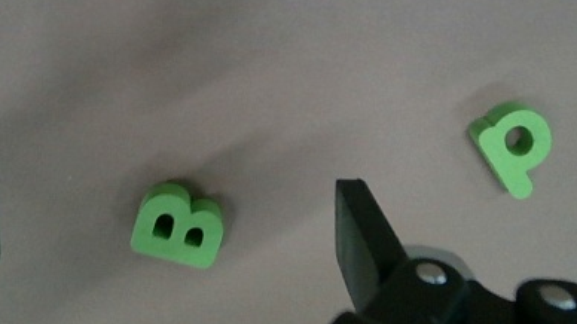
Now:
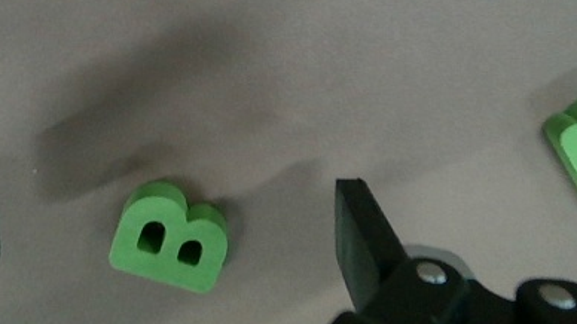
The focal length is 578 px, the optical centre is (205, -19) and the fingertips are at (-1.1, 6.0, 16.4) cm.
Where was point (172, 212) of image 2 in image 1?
[179, 206]
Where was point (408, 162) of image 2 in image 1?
[363, 157]
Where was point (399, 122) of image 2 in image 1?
[355, 126]
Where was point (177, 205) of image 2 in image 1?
[183, 200]
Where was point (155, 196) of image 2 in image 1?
[166, 194]
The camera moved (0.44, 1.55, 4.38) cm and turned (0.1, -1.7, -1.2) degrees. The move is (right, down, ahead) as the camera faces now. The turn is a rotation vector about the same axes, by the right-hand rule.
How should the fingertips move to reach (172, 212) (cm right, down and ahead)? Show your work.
Match in image 1: (179, 206)
Lens distortion: small
Corrected for the turn = (179, 206) rotated by (-0.1, 1.7, 1.2) degrees = (191, 207)
Parallax in x = 191 − 172 = 19 px
Pixels from centre = 191 − 205 = -14 px
Depth = (focal length × move right − pixels from centre × move ahead) / parallax = (578 × 0.44 − (-14) × 4.38) / 19 = (254.32 − (-61.32)) / 19 = 315.64 / 19 = 16.6 cm
Right of the camera = (x − centre x) × depth / focal length = (172 − 205) × 16.6 / 578 = -0.9 cm
Down from the camera = (y − centre y) × depth / focal length = (212 − (-19)) × 16.6 / 578 = 6.6 cm
Offset = (right, down, depth) − fingertips = (-0.9, 6.6, 16.6) − (-1.1, 6.0, 16.4) = (0.2, 0.6, 0.2) cm
Between the fingers? yes
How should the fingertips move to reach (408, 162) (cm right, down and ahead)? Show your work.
Match in image 1: (363, 157)
Lens distortion: small
Corrected for the turn = (363, 157) rotated by (-0.1, 1.7, 1.2) degrees = (378, 163)
Parallax in x = 378 − 408 = -30 px
Pixels from centre = 378 − 205 = 173 px
Depth = (focal length × move right − pixels from centre × move ahead) / parallax = (578 × 0.44 − 173 × 4.38) / (-30) = (254.32 − 757.74) / (-30) = -503.42 / (-30) = 16.8 cm
Right of the camera = (x − centre x) × depth / focal length = (408 − 205) × 16.8 / 578 = 5.9 cm
Down from the camera = (y − centre y) × depth / focal length = (162 − (-19)) × 16.8 / 578 = 5.3 cm
Offset = (right, down, depth) − fingertips = (5.9, 5.3, 16.8) − (-1.1, 6.0, 16.4) = (7.0, -0.7, 0.4) cm
Between the fingers? no
